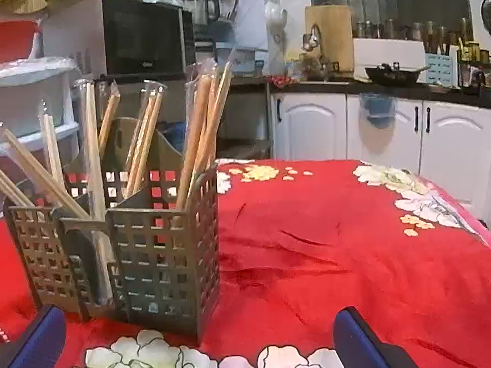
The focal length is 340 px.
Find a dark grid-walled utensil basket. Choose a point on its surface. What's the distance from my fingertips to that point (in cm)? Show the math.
Where the fingertips would meet: at (202, 311), depth ~ 12.9 cm
Dark grid-walled utensil basket: at (163, 272), depth ~ 23.9 cm
Forward = object depth - fingertip depth = 23.9 - 12.9 = 11.0 cm
Right of the fingertips ~ -2.6 cm
Down from the fingertips ~ 0.3 cm
Total distance = sqrt(forward**2 + right**2 + down**2) = sqrt(11.0**2 + (-2.6)**2 + 0.3**2) = 11.3 cm
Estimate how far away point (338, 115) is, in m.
1.616
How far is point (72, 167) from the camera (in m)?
0.314
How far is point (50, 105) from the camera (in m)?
0.784
